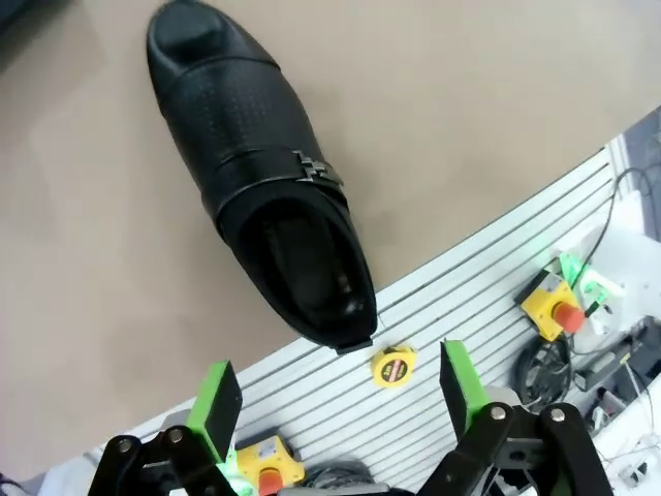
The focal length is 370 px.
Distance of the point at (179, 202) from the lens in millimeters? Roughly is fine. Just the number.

272

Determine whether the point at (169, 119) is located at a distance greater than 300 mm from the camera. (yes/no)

no

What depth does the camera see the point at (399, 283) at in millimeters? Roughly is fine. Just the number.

490

